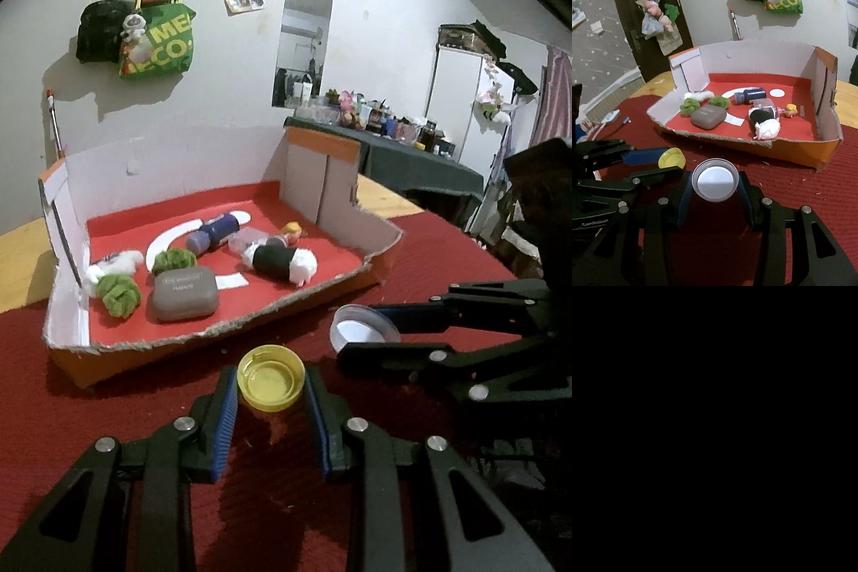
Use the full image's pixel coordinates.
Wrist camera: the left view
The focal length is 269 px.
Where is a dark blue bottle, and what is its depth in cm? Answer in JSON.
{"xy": [217, 231], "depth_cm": 25.0}
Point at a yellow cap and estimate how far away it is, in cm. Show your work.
Pixel: (271, 384)
Endpoints: (271, 344), (271, 412)
Span in the image = 412 - 344 = 68 px
True span ≈ 3.1 cm
Depth = focal length · true span / span in the image = 269 · 3.1 / 68 = 12.3 cm
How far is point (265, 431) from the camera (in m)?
0.135
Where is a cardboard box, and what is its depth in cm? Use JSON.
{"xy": [204, 339], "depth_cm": 14.7}
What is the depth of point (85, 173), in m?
0.210
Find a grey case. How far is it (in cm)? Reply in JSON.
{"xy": [185, 293], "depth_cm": 17.9}
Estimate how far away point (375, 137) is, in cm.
96.0
